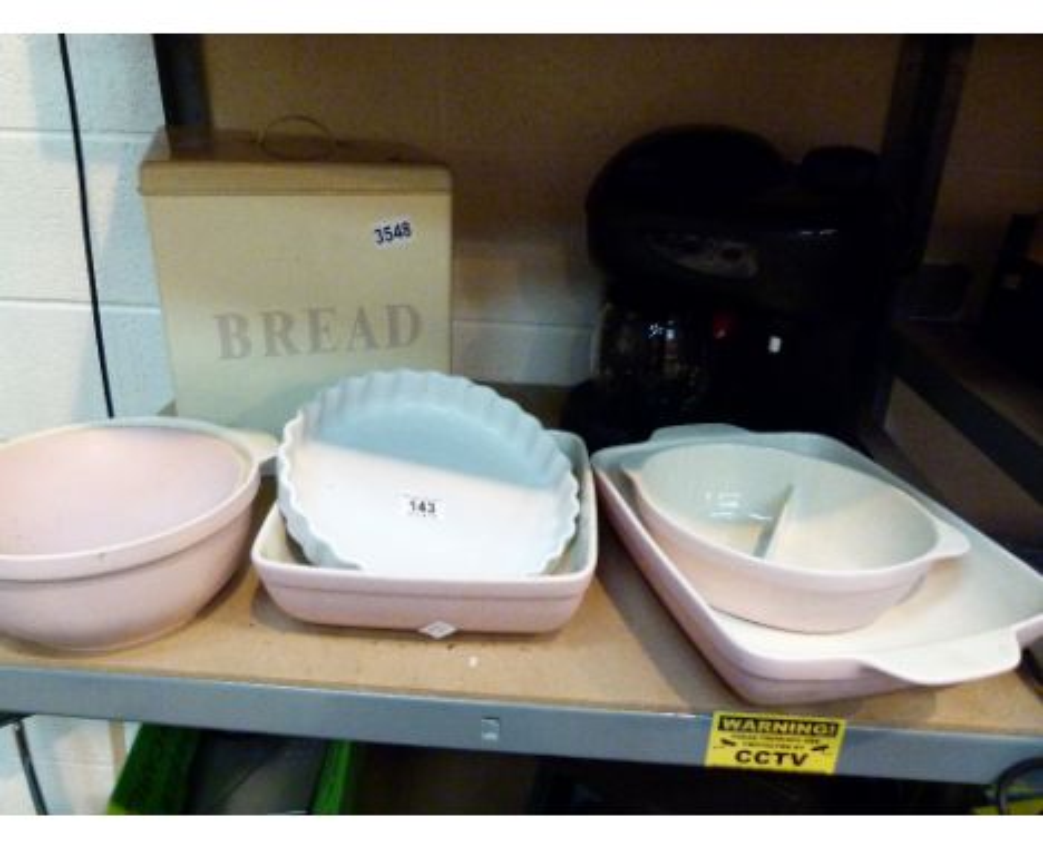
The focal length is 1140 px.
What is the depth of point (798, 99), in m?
1.342
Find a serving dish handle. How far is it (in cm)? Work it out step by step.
Location: (952, 660)
Endpoints: (868, 664), (1019, 651)
Size in the image = √((1019 − 868)² + (664 − 651)²) = 152 px
Real size ≈ 10.9 cm
Depth = focal length × real size / size in the image = 1140 × 10.9 / 152 = 81.8 cm
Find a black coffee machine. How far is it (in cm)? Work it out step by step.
Location: (734, 286)
Endpoints: (576, 431), (874, 157)
Size in the image = √((874 − 576)² + (431 − 157)²) = 405 px
Real size ≈ 40.5 cm
Depth = focal length × real size / size in the image = 1140 × 40.5 / 405 = 114.0 cm
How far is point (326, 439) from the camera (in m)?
1.033
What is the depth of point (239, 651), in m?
0.919
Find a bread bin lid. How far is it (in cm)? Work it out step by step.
Location: (284, 165)
Endpoints: (143, 163), (449, 172)
Size in the image = √((449 − 143)² + (172 − 163)²) = 306 px
Real size ≈ 28.1 cm
Depth = focal length × real size / size in the image = 1140 × 28.1 / 306 = 104.7 cm
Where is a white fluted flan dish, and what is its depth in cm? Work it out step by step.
Location: (424, 480)
Endpoints: (279, 457), (578, 504)
Size in the image = √((578 − 279)² + (504 − 457)²) = 303 px
Real size ≈ 26.9 cm
Depth = focal length × real size / size in the image = 1140 × 26.9 / 303 = 101.2 cm
